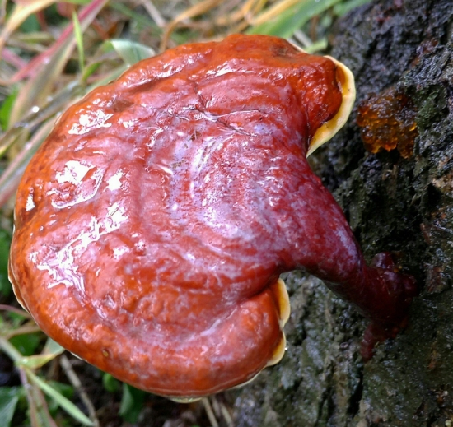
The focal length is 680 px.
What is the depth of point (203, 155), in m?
0.20
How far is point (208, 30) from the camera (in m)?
0.45
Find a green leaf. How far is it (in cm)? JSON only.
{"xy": [60, 399], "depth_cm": 29.3}
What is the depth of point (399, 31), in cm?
27.9
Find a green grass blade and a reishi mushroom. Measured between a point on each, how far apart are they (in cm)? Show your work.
Green grass blade: at (79, 41), depth: about 34.1 cm
Reishi mushroom: at (191, 215), depth: about 19.7 cm
Difference across the image: about 10.7 cm
Depth difference = 34.1 - 19.7 = 14.4 cm
Distance = sqrt(difference across the image^2 + depth difference^2) = sqrt(10.7^2 + 14.4^2) = 17.9 cm
